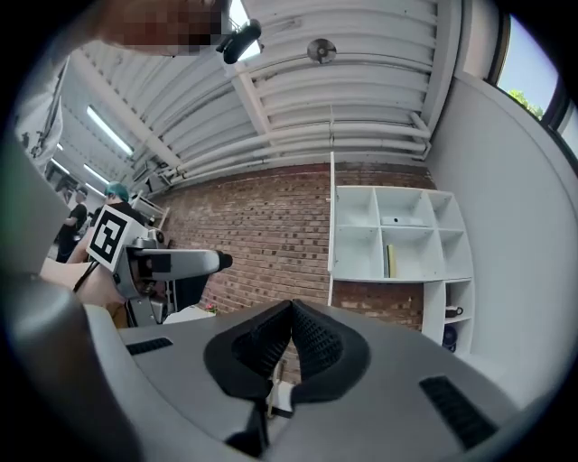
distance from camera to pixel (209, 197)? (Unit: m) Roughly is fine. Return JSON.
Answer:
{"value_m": 2.0}
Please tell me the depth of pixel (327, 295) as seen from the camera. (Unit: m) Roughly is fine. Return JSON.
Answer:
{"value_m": 1.0}
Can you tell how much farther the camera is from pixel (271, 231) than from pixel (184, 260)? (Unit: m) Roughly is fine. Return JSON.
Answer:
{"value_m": 1.3}
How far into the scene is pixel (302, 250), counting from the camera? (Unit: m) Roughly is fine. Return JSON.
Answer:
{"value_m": 1.2}
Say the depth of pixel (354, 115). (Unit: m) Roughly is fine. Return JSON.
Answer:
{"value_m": 1.3}
